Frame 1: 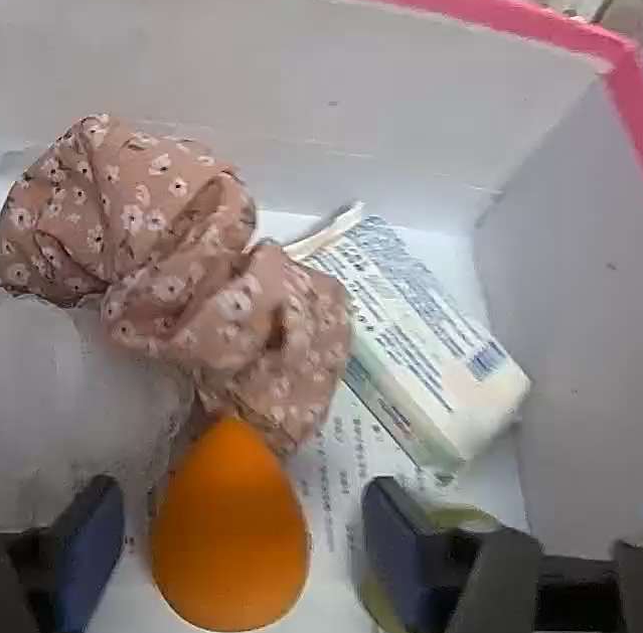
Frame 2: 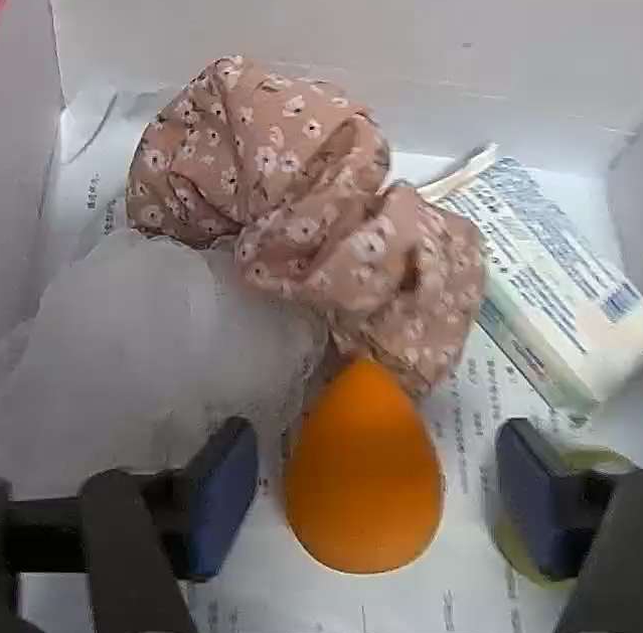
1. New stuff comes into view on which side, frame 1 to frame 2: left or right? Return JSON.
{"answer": "left"}
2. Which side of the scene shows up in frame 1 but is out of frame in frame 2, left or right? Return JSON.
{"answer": "right"}
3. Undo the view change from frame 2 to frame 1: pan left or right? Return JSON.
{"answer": "left"}
